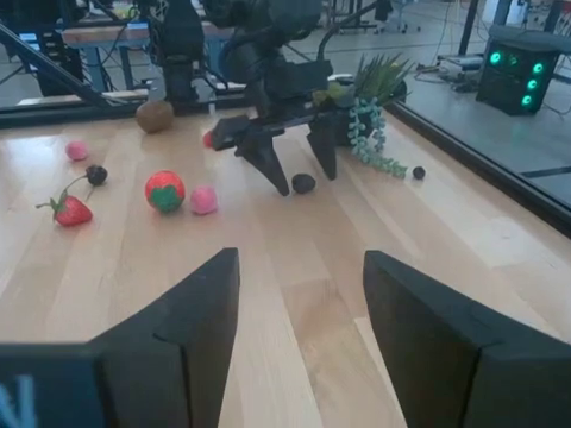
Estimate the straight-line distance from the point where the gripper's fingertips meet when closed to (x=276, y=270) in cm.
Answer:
22.8

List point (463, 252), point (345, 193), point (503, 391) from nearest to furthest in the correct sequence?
point (503, 391)
point (463, 252)
point (345, 193)

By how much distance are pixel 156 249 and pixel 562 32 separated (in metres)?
3.648

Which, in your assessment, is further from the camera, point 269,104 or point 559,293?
point 269,104

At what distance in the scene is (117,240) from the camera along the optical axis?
1.213 feet

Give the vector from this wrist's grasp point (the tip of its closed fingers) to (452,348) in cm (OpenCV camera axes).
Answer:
(2.5, 0.5, -4.1)

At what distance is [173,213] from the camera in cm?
41.2

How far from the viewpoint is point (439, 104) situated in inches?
122.65

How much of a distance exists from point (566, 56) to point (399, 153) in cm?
333.9

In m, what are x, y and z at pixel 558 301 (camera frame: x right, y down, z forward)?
(0.209, 0.067, 0.308)

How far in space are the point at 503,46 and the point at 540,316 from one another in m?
3.207

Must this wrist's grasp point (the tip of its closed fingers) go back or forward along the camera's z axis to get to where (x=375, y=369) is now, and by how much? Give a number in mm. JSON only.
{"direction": "forward", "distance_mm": 145}

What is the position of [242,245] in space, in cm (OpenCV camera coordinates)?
(-4.1, 3.0, 36.4)

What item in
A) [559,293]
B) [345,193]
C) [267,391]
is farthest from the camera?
[345,193]

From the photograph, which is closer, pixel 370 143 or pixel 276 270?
pixel 276 270

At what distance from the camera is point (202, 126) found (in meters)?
0.628

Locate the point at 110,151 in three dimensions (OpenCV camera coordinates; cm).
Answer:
(-25.6, -9.1, 54.8)

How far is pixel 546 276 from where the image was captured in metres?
0.331

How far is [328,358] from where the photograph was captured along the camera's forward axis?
26.1 cm

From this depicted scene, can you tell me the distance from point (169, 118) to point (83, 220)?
0.274m

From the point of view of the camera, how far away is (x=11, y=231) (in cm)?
38.0

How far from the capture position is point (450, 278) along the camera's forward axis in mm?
328

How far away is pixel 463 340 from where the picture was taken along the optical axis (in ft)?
0.215

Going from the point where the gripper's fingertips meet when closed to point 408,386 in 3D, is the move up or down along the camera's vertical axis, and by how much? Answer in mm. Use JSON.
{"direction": "down", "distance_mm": 19}

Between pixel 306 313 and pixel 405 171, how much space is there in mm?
257

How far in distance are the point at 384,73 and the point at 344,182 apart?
17.0 centimetres
